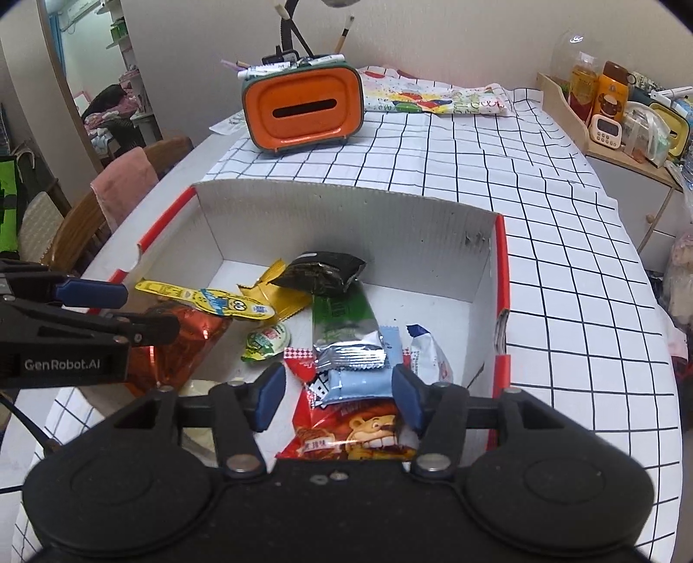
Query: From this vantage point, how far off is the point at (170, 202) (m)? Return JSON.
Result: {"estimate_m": 0.464}
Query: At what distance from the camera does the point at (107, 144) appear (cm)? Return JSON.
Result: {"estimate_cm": 232.7}
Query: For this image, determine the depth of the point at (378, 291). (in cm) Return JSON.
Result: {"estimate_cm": 31.1}
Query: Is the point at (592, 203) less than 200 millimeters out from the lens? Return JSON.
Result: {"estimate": false}
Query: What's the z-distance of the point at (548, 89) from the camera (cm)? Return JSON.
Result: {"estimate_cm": 54.6}
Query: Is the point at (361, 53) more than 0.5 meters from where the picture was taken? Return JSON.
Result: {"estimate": true}
